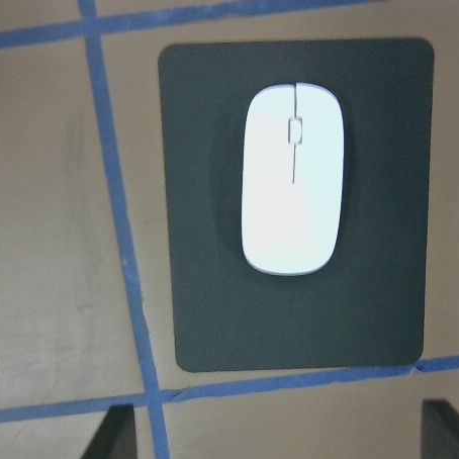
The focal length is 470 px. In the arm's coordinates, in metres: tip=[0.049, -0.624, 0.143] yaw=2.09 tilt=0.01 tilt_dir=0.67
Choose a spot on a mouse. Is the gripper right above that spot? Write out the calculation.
Mouse: at (293, 142)
Spot straight below the gripper: (259, 308)
Gap right in the picture ≈ 0.021 m
Gap up in the picture ≈ 0.105 m
Picture right, in the arm's axes = (cos(yaw), sin(yaw)) = (cos(2.09), sin(2.09)) = (-0.496, 0.868)
Picture up, in the arm's axes = (-sin(yaw), cos(yaw)) = (-0.868, -0.496)
Move = gap right * picture right + gap up * picture up = 0.021 * (-0.496, 0.868) + 0.105 * (-0.868, -0.496) = (-0.102, -0.034) m
Goal = tip + move = (0.049, -0.624) + (-0.102, -0.034) = (-0.053, -0.658) m
Length of the move = sqrt((-0.102)^2 + (-0.034)^2) = 0.108 m
Lined up (within 0.02 m)? 0.108 >= 0.02, so no
